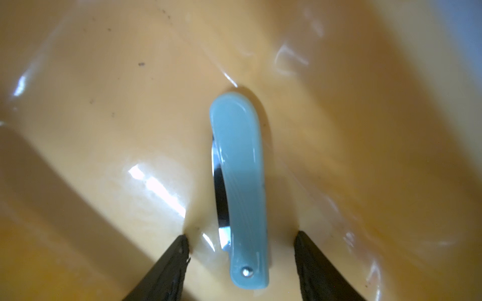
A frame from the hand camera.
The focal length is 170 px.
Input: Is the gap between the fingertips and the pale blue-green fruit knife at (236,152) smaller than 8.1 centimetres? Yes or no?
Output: Yes.
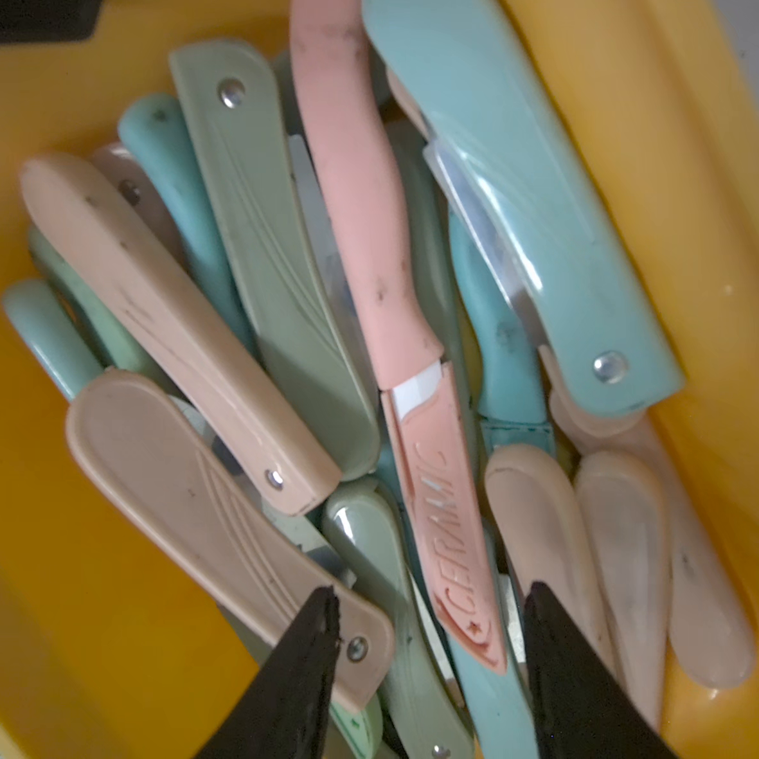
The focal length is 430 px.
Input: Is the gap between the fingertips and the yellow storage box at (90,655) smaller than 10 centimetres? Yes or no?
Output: Yes.
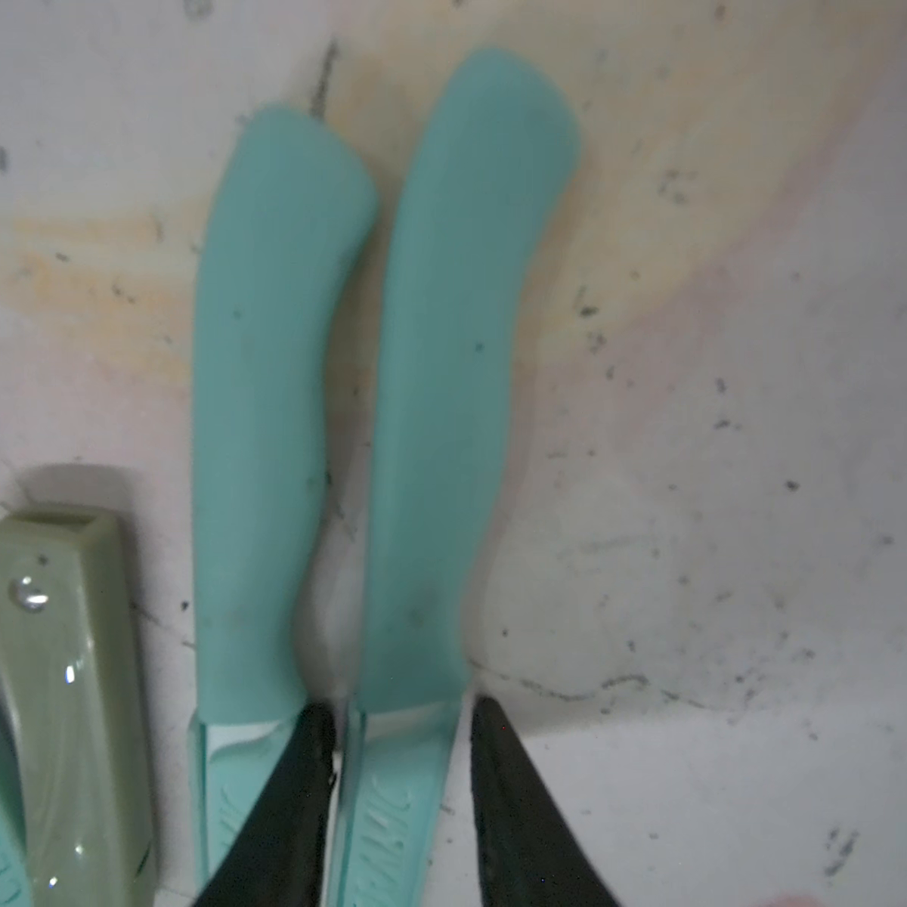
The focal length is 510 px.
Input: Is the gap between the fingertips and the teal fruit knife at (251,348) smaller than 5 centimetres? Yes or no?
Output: No.
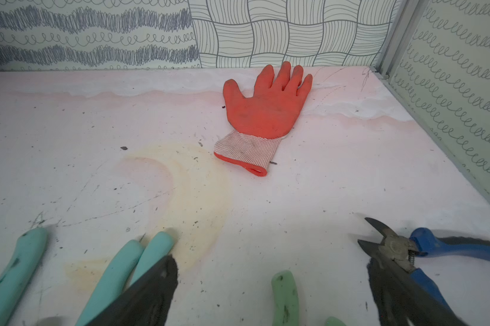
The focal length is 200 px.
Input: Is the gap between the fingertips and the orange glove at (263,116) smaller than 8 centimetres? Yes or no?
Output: No.
